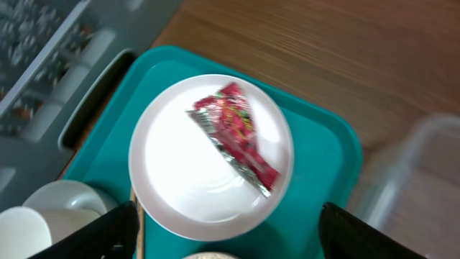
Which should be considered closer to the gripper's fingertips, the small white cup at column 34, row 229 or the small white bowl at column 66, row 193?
The small white cup.
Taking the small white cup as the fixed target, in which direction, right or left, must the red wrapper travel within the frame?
Left.
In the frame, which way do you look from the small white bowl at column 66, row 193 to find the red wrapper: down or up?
Up.
